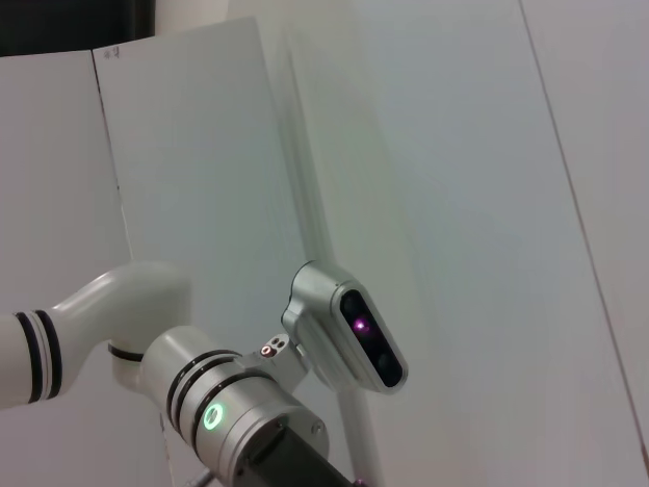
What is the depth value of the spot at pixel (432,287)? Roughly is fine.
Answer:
0.81 metres
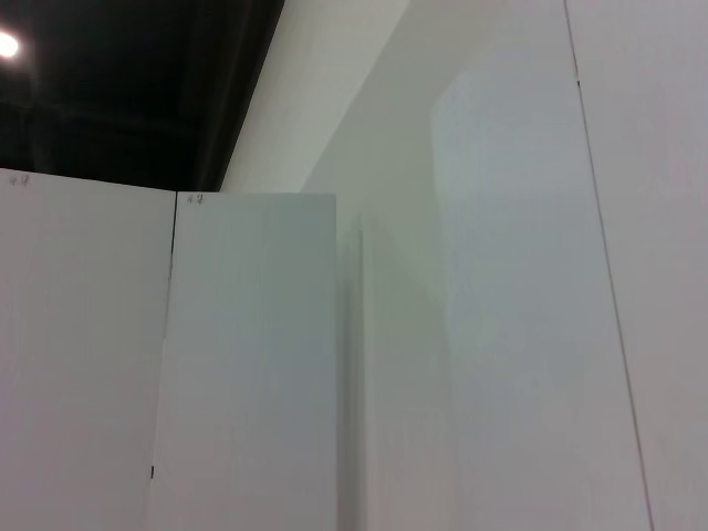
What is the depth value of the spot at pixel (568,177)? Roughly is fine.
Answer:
0.73 metres
